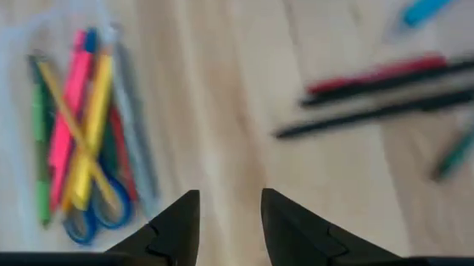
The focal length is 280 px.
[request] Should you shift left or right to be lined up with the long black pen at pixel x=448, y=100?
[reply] Right
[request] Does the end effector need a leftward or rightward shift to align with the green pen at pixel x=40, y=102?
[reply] Left
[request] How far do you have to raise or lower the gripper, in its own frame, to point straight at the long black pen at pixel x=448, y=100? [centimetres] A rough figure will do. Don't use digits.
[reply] Up by three centimetres
